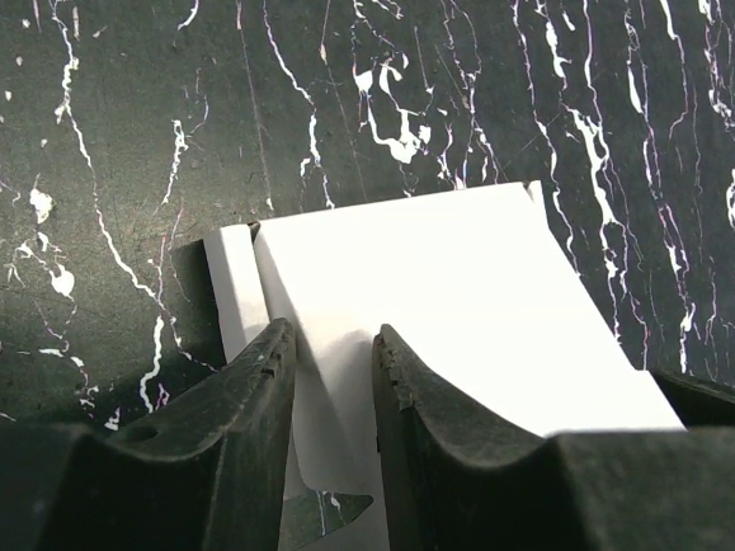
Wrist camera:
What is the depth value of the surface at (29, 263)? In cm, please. About 14.3 centimeters
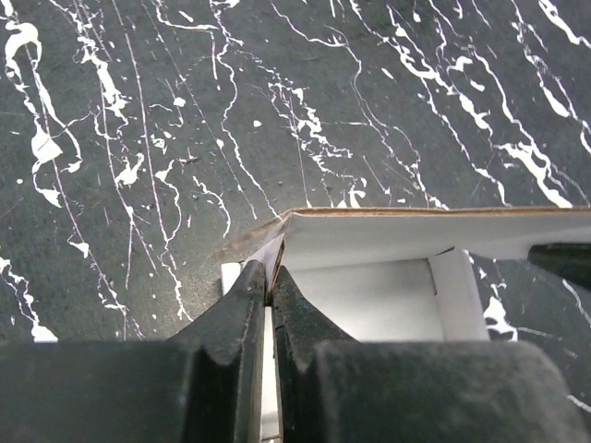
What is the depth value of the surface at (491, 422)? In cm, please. About 3.0 centimeters
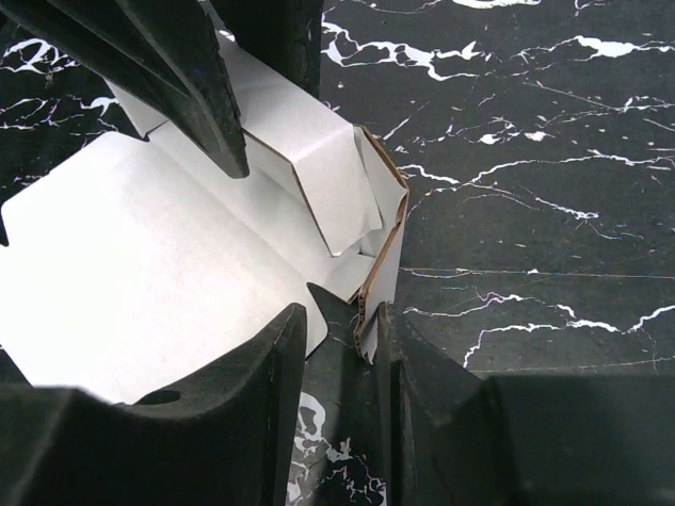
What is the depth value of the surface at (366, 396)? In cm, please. About 17.8 centimeters
